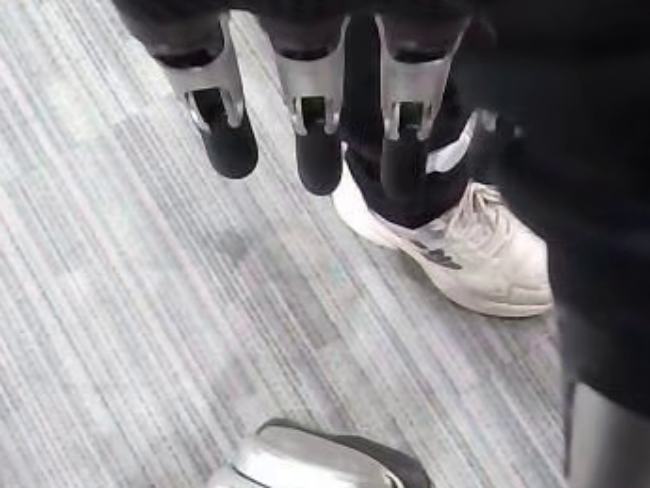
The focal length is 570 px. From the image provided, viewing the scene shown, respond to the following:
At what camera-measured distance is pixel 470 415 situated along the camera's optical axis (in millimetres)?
551

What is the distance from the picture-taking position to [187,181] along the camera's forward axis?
646 millimetres

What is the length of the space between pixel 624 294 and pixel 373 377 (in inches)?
20.49

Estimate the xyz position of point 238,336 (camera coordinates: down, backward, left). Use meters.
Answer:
(0.096, -0.595, 0.088)

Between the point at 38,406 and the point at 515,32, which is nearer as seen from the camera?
the point at 515,32

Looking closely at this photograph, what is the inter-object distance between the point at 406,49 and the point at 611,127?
0.089 m

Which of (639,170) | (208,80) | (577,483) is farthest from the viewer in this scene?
(208,80)

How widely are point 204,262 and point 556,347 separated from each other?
0.379 m

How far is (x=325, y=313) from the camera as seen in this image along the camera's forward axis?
1.949 ft

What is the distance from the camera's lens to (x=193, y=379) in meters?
0.586

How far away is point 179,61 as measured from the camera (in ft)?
0.434

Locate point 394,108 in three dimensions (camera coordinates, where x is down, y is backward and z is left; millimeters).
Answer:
(-40, -176, -21)

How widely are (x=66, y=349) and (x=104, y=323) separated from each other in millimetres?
45

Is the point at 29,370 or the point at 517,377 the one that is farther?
the point at 29,370

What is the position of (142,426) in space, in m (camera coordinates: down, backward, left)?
(0.184, -0.577, 0.182)

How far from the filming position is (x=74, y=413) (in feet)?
1.926

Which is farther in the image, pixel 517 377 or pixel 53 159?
pixel 53 159

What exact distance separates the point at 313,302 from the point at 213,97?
1.502 feet

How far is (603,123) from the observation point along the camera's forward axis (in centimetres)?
6.1

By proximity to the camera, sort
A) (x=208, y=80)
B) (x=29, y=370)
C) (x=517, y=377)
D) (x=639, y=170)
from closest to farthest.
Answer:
(x=639, y=170), (x=208, y=80), (x=517, y=377), (x=29, y=370)

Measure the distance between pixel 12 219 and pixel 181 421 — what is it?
281 millimetres

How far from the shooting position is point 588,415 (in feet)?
0.262

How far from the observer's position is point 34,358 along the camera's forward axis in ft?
1.990
